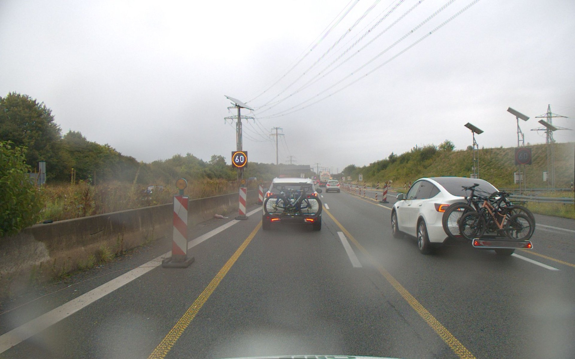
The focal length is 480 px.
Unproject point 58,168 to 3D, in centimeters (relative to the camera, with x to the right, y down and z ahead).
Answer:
(-3108, -103, 6439)

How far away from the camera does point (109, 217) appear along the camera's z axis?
30.8ft

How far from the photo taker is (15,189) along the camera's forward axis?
19.4 ft

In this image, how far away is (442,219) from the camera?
366 inches

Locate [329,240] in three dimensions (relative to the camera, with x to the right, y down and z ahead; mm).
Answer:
(977, 1592, 12581)

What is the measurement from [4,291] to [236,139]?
29.0 meters

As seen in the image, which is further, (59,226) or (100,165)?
(100,165)

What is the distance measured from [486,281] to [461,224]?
165 cm

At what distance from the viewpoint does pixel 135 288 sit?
673 centimetres

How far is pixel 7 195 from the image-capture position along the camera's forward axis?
6.00 m

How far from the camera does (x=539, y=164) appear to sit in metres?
63.1

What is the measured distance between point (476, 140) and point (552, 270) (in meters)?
36.9

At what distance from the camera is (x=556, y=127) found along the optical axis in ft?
134

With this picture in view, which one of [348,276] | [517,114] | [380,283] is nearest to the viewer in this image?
[380,283]

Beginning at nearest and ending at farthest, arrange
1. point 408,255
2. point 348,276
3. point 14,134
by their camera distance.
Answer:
point 348,276
point 408,255
point 14,134

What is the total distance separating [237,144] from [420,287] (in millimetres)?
28741

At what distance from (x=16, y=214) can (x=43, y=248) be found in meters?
1.10

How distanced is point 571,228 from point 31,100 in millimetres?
67353

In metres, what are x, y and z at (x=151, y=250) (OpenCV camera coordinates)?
(-3.02, 1.51, 10.33)

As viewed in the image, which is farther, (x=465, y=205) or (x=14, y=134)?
(x=14, y=134)

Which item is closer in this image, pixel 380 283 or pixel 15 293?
pixel 15 293

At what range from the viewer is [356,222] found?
1785cm

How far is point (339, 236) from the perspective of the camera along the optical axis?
13374 millimetres
